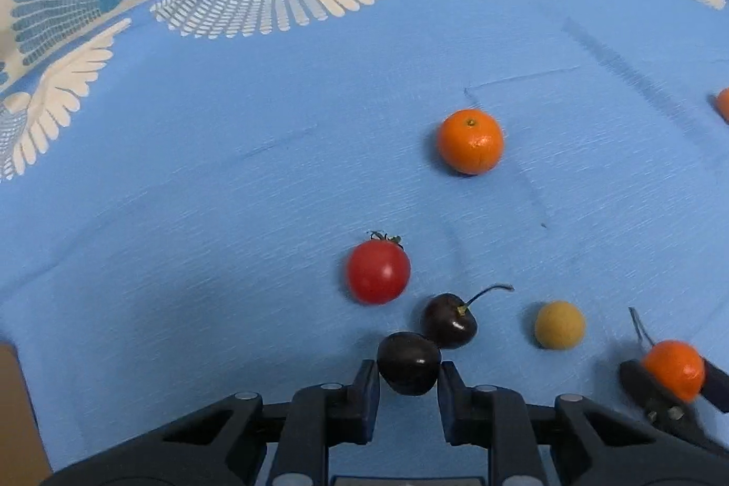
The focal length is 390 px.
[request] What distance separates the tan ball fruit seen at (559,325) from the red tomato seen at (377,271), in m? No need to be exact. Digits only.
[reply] 0.09
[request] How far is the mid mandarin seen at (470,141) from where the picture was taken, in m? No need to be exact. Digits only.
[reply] 0.20
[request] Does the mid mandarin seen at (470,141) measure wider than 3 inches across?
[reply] No
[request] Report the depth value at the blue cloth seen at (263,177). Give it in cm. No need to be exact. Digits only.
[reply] 21
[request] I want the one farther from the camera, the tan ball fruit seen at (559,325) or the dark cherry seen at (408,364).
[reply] tan ball fruit
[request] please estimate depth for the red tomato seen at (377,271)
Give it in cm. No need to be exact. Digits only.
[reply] 18
